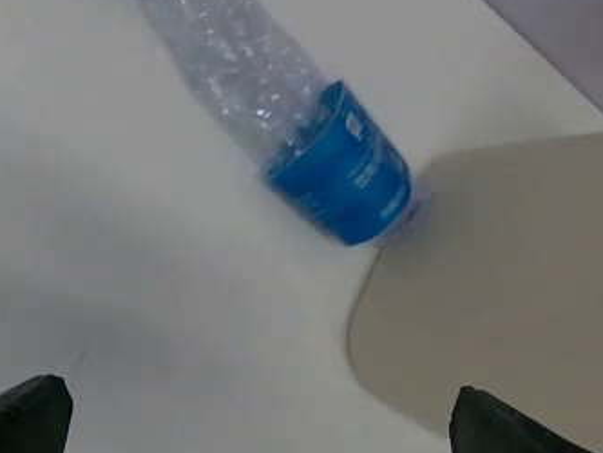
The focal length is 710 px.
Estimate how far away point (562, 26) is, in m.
0.466
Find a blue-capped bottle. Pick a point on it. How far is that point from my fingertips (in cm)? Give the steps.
Where the fingertips would meet: at (257, 394), depth: about 14.9 cm
Blue-capped bottle: at (328, 158), depth: about 37.2 cm
Forward = object depth - fingertip depth = 37.2 - 14.9 = 22.3 cm
Right of the fingertips: about 2.8 cm
Down from the fingertips: about -9.8 cm
Total distance = sqrt(forward^2 + right^2 + down^2) = sqrt(22.3^2 + 2.8^2 + (-9.8)^2) = 24.5 cm
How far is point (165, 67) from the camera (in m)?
0.369
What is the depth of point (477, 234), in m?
0.381
